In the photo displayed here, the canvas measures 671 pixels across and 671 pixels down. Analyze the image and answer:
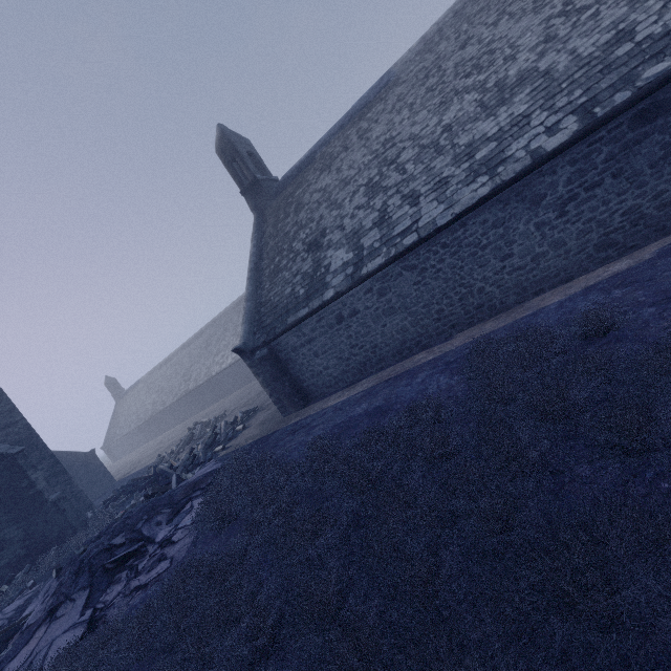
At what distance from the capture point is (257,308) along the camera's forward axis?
44.5ft

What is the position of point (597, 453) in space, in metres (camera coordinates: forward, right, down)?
(3.32, 2.59, 1.17)

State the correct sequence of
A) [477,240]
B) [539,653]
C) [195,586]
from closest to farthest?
[539,653] < [195,586] < [477,240]

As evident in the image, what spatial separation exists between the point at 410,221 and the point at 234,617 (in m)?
9.10

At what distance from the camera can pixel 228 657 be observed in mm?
3705

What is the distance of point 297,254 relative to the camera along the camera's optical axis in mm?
12969

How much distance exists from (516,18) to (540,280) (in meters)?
7.74

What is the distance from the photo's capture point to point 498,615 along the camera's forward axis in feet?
7.61

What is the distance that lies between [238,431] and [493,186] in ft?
45.9

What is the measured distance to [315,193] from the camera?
13.7m

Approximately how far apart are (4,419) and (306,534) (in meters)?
21.2

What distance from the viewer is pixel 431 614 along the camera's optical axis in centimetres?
270

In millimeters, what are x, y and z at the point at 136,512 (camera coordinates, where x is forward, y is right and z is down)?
(10125, -5996, 5331)

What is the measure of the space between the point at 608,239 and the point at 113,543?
47.4 ft

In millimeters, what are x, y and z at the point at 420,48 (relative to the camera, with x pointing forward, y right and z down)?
(12555, 3198, -10730)

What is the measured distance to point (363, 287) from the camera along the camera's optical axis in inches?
403

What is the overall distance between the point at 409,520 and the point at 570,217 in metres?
7.66

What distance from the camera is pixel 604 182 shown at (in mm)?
7230

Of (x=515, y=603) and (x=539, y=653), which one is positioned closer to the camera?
(x=539, y=653)

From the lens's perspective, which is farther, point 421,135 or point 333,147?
point 333,147

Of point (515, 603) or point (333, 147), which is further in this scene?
point (333, 147)

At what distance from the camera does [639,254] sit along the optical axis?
720 cm

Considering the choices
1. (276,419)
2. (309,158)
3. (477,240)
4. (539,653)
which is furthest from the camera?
(309,158)
